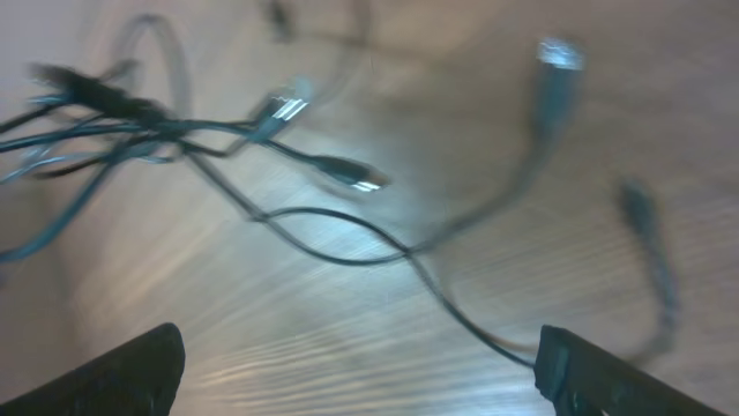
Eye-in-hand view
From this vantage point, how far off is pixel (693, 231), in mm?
I'd estimate 164 millimetres.

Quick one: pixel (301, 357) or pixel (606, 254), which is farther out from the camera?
Pixel (301, 357) is farther.

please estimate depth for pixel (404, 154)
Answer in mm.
Estimated at 247 millimetres.

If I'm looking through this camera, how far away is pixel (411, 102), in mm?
Maybe 238 millimetres.

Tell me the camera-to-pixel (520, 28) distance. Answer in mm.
That's 195 millimetres.

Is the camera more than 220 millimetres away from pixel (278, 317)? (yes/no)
Yes

